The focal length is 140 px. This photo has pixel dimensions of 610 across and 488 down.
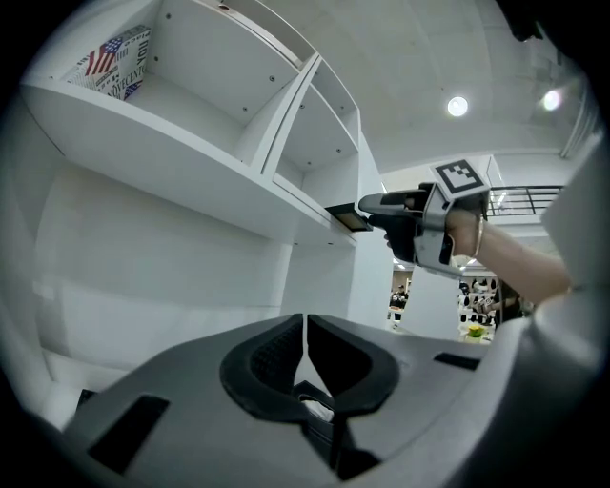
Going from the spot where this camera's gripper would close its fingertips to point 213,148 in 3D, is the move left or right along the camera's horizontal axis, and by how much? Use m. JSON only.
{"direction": "left", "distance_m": 0.102}

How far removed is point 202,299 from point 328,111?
0.602 metres

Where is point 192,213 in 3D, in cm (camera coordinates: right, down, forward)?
(-28.5, -7.6, 30.3)

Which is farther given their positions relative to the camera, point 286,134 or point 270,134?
point 286,134

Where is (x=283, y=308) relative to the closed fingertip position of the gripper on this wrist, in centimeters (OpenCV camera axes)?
(-8.4, 17.0, 36.1)

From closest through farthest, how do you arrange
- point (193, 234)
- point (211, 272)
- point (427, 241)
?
point (427, 241)
point (193, 234)
point (211, 272)

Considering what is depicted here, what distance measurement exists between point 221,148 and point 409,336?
1.678ft

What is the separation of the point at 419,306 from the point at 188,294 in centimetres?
174.9

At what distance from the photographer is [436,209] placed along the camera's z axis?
0.450 feet

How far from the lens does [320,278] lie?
40.7 centimetres

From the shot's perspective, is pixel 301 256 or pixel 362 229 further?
pixel 301 256

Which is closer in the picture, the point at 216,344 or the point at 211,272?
the point at 216,344

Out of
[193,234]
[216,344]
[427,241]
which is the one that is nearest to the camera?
[216,344]

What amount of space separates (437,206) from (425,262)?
7.2cm

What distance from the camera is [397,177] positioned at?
4530mm

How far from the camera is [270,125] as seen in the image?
0.167 metres

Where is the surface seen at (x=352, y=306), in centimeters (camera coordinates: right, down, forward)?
(12.2, 16.4, 34.9)

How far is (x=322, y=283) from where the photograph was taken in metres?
0.399

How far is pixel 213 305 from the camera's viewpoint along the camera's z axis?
34.4cm

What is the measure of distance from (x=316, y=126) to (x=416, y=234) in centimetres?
39.0

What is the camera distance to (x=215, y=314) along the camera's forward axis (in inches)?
13.60

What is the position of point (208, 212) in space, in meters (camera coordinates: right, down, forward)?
(-0.224, -0.074, 0.291)

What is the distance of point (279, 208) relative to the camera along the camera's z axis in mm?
216

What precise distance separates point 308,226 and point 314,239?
0.098 meters

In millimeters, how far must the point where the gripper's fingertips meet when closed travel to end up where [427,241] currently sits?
163

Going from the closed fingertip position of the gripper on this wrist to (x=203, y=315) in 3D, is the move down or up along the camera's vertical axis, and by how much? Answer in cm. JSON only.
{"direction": "down", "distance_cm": 14.0}

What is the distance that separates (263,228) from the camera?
13.86 inches
